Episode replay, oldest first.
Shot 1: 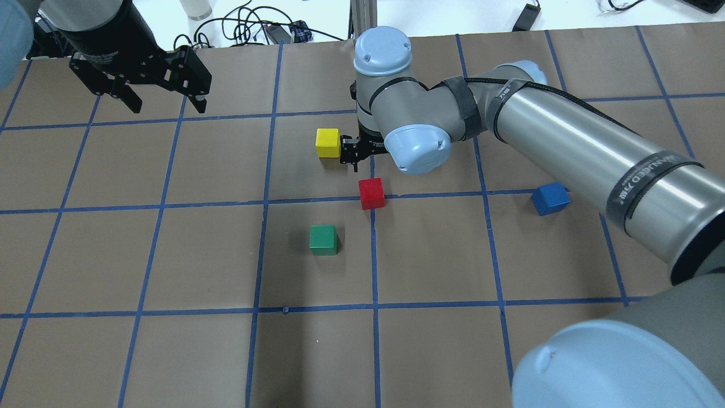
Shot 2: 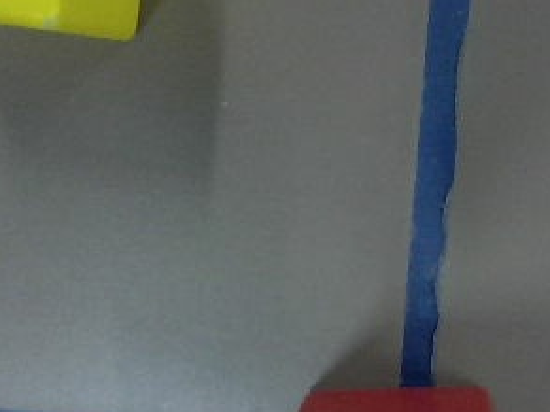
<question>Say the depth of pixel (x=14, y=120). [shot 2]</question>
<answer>9.3 in</answer>
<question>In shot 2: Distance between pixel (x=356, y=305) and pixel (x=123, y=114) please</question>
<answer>3.0 in</answer>
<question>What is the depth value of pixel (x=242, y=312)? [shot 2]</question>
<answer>9.2 in</answer>
